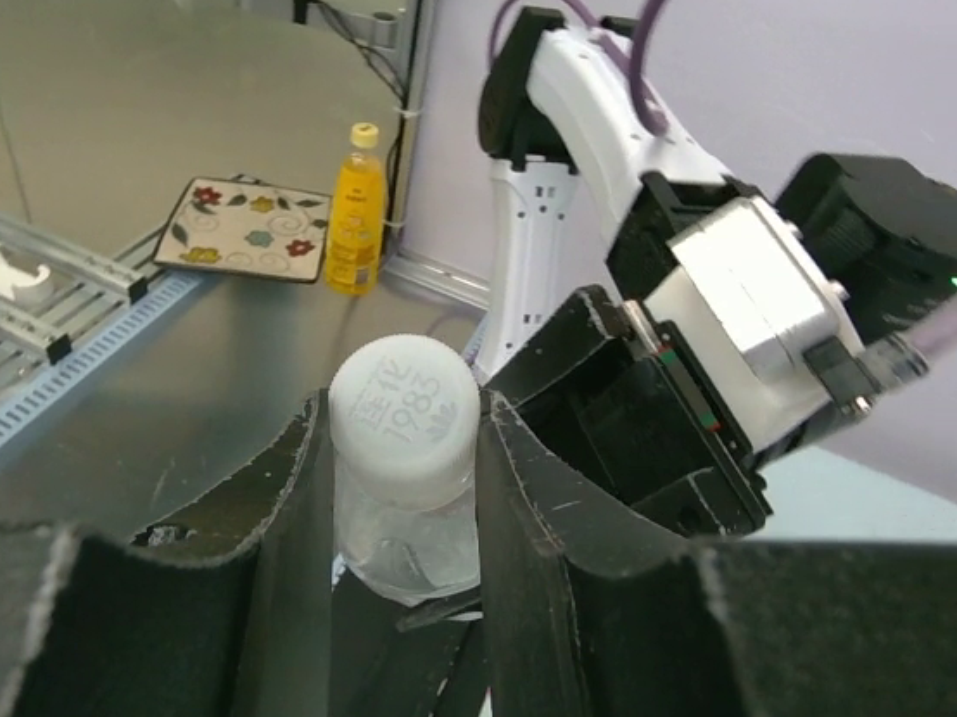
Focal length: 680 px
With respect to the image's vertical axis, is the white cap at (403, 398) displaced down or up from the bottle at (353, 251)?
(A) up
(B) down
B

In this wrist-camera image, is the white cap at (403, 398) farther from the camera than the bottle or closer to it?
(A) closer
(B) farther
A

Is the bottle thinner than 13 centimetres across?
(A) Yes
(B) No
A

